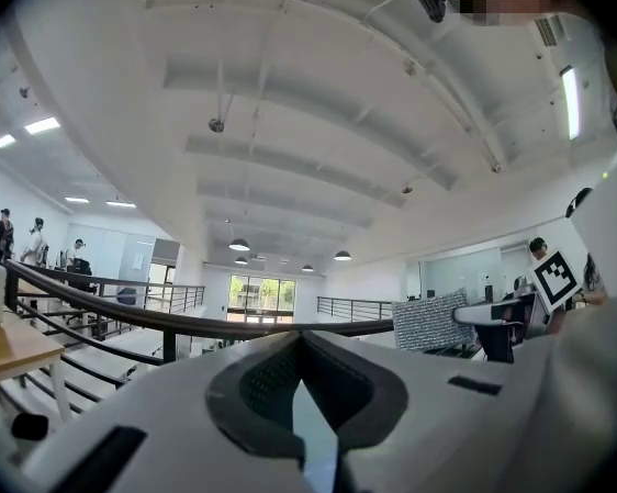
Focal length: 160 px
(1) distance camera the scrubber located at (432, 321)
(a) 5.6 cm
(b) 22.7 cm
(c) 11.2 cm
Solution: b
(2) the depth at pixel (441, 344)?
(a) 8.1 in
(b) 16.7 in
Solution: a
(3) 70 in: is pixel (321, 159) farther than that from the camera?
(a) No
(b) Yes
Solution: b
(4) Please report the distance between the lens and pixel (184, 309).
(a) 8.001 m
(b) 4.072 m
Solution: b
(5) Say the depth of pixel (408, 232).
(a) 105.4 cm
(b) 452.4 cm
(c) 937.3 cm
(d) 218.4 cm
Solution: b
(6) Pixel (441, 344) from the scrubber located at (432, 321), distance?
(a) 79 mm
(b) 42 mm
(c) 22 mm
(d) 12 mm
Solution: b
